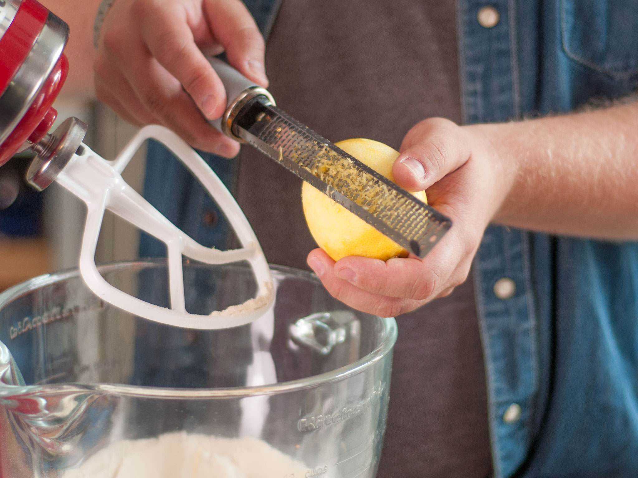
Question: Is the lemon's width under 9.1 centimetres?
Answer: yes

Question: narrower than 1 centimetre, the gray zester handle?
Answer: no

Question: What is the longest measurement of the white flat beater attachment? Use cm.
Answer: 14.8 centimetres

